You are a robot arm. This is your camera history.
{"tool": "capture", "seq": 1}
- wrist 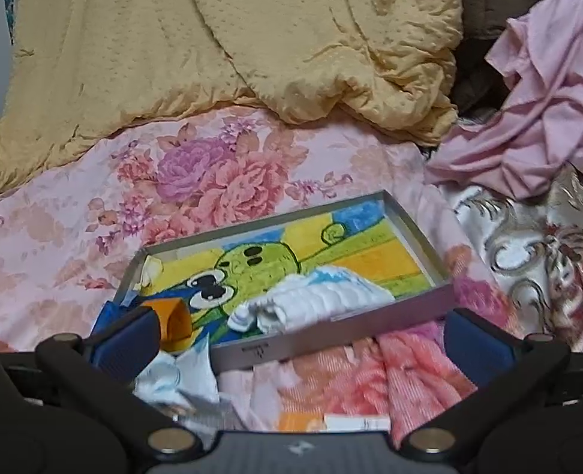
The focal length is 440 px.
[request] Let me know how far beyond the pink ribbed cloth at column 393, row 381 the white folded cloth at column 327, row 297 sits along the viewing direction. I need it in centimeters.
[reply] around 5.0cm
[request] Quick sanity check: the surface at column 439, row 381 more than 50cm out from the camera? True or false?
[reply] false
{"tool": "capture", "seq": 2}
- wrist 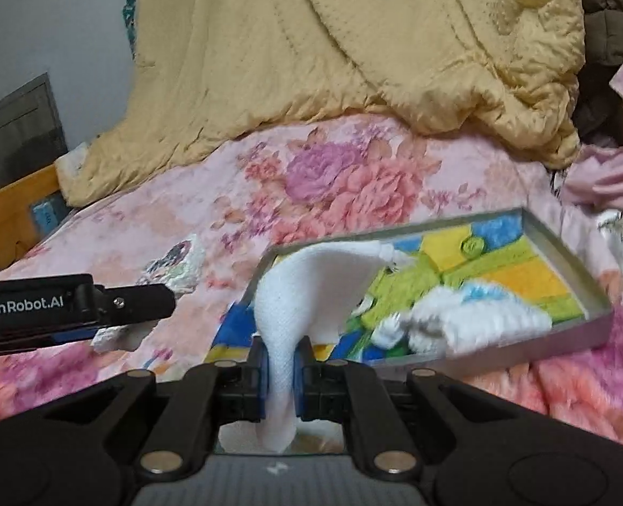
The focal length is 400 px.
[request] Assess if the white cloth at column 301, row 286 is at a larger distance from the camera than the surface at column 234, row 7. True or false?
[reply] false
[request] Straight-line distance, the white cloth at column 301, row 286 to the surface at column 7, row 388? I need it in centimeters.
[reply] around 35.1cm
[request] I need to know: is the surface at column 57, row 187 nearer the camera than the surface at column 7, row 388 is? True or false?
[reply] false
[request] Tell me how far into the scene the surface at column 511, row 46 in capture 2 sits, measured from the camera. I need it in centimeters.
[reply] around 57.7cm
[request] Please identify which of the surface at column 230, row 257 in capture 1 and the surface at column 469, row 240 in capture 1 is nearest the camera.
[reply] the surface at column 469, row 240 in capture 1
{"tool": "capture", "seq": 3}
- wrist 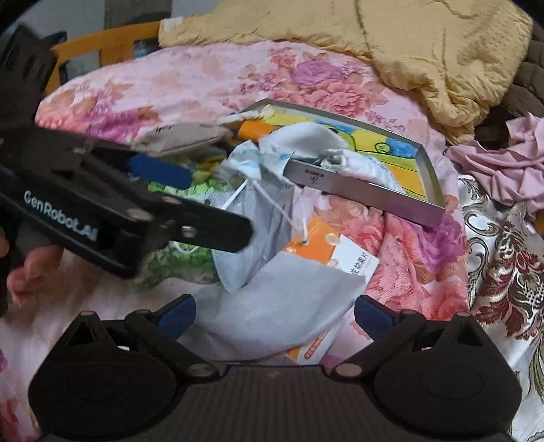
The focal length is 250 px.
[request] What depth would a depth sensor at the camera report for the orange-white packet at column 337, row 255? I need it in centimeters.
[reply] around 21.9cm
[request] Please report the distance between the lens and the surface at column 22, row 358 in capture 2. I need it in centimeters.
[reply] around 33.7cm
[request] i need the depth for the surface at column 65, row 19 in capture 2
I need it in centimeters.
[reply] around 115.7cm
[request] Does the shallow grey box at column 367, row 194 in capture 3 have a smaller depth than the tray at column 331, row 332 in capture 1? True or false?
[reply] true
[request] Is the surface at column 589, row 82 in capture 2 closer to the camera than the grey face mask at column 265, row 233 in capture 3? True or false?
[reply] false
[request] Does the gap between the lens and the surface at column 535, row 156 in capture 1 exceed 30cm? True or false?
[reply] true
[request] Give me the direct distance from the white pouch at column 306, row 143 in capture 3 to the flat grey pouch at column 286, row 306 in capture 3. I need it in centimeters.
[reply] around 21.8cm
